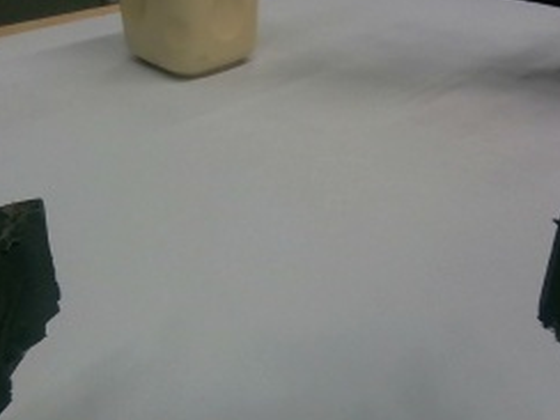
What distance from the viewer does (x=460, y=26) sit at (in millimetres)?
493

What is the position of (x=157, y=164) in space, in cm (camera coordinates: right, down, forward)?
(-6.6, -2.5, 26.3)

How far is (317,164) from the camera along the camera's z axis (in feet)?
0.89

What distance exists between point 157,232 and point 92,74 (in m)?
0.20

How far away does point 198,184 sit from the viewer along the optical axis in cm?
25.1

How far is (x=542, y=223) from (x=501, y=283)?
0.05 m

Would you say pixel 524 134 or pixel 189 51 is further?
pixel 189 51

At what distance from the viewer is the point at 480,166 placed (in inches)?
11.07

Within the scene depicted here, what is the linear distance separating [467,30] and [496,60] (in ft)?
0.25

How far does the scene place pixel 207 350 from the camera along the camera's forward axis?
0.17 metres

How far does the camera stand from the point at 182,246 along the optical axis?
21.2cm

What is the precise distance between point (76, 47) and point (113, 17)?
8.6 centimetres

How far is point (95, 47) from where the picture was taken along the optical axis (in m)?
0.40

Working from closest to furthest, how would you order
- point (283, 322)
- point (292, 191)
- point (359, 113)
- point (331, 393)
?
point (331, 393), point (283, 322), point (292, 191), point (359, 113)

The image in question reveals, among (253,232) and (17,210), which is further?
(253,232)

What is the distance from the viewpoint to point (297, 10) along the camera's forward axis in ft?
1.69

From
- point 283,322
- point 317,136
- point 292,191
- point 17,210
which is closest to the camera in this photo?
point 17,210

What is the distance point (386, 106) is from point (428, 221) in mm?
123

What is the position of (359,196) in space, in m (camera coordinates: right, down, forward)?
(0.039, -0.007, 0.251)

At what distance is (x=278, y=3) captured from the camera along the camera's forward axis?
53.5 centimetres

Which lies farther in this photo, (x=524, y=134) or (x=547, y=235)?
(x=524, y=134)

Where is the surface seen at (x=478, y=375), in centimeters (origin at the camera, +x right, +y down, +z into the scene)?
(6.6, 5.5, 17.2)

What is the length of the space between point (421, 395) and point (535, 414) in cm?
3.5
